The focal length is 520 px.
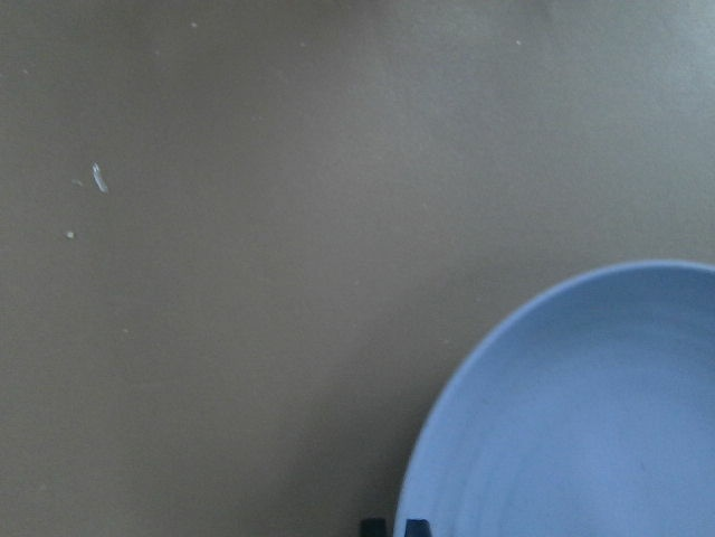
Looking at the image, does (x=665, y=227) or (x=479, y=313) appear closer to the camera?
(x=479, y=313)

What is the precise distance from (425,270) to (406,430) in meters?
0.06

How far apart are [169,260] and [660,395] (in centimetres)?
18.7

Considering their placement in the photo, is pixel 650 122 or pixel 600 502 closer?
pixel 600 502

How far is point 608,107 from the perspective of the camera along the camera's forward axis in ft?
0.78

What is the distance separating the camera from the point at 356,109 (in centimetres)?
20.4

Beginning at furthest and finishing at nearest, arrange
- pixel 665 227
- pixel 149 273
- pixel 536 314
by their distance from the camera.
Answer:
pixel 665 227
pixel 536 314
pixel 149 273

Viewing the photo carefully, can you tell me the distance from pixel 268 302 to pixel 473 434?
3.29 inches

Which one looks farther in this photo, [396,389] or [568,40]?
[568,40]

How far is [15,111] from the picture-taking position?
0.17 meters

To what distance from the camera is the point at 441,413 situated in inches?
6.96

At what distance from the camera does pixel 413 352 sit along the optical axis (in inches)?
7.29

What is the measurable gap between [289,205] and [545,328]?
0.341ft

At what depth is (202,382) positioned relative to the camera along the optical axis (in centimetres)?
16.5

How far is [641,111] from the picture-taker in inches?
9.57

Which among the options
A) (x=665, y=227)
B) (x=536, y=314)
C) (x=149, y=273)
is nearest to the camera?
(x=149, y=273)

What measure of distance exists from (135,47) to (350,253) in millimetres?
108

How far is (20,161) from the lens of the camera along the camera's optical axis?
16.8 centimetres

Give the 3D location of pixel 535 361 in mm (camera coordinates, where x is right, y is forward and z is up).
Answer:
(65, 190, -33)

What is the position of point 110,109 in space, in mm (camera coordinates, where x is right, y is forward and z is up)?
(-86, 179, 56)

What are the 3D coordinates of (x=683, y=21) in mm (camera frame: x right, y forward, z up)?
(168, 267, 129)

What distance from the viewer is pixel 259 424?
16.6 centimetres

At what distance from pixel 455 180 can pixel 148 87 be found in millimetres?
119
